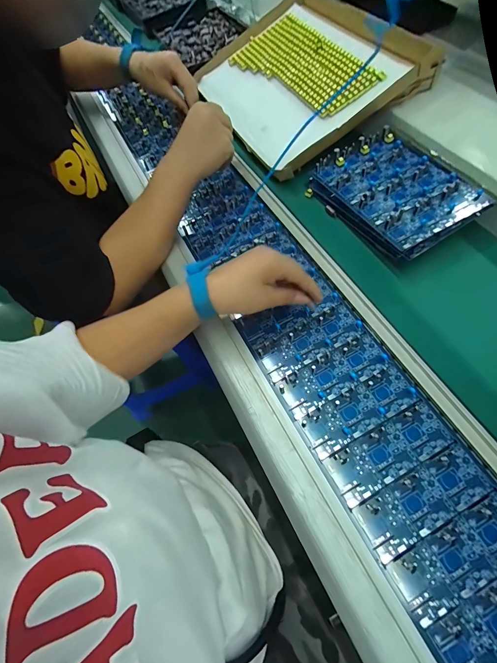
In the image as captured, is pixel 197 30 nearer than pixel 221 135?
No

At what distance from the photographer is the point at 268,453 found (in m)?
0.304

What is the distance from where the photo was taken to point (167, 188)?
420 mm

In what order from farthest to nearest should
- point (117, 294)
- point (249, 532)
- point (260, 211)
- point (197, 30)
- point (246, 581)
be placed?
point (197, 30) → point (260, 211) → point (117, 294) → point (249, 532) → point (246, 581)

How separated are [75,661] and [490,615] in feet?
1.011

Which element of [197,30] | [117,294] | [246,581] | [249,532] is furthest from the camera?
[197,30]

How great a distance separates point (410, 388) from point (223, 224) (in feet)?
1.148

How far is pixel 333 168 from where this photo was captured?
1.457 ft

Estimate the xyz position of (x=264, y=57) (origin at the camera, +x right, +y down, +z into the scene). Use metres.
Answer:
(0.030, -0.501, 0.572)

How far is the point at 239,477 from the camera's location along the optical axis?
0.417m

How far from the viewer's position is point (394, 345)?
355 millimetres

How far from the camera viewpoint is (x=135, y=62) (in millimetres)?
540

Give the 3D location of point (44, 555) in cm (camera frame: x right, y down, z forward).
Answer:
(-11.1, 12.2, 16.0)

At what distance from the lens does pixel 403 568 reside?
0.835ft

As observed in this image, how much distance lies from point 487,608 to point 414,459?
0.121 m

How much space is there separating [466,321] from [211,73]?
0.653 m

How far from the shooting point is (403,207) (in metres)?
0.378

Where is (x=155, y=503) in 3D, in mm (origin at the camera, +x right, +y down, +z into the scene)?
(-76, 141, 241)

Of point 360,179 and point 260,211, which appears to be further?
point 260,211

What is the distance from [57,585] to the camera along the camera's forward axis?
0.504ft

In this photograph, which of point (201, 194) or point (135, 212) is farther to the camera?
point (201, 194)

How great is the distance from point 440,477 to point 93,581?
300mm

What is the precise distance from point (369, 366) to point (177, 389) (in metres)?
0.751
